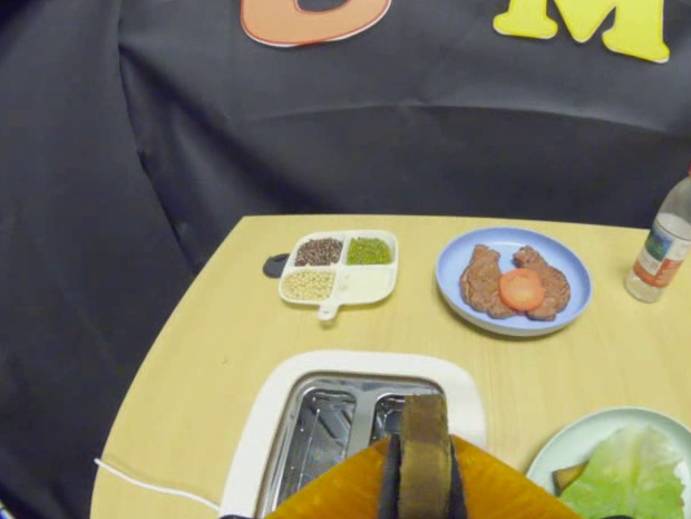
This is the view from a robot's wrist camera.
Which is farther out, the blue plate seen at (x=451, y=268) or the white toaster seen at (x=275, y=402)? blue plate
Determine whether the bottle seen at (x=670, y=234) is positioned at a distance of less than 160 mm from the camera. No.
Compute the depth of the spot at (x=158, y=308) in camera coordinates. Use mm. Leave out the unit. 761
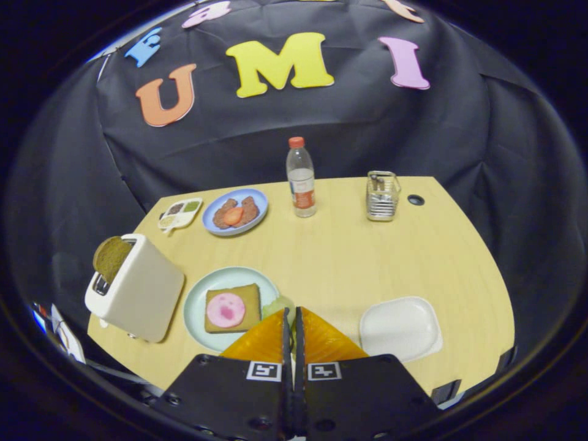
Which is farther out, the bread seen at (x=250, y=305) or the tabletop seen at (x=341, y=257)? tabletop
Determine whether the spot at (x=402, y=100) is positioned at a distance of less than 870 mm from the camera. Yes.
Compute the depth of the spot at (x=161, y=196) in camera coordinates. Use mm. Leave out the unit. 861
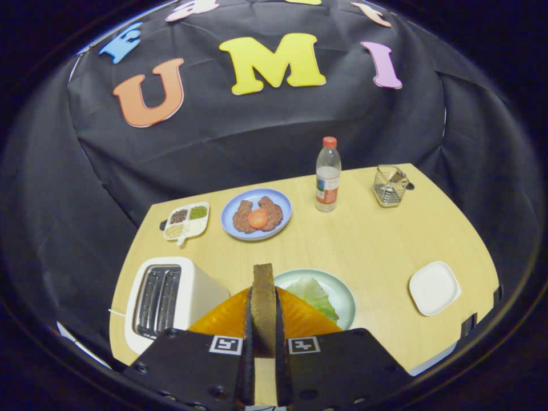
Which is farther out, the white toaster seen at (x=171, y=303) or the light green plate seen at (x=345, y=293)? light green plate
Determine whether the spot at (x=317, y=287) is positioned at a distance of less than 200 mm from the camera. No.
Compute the depth of the spot at (x=117, y=170) in camera coordinates. Use mm. Leave out the unit. 607
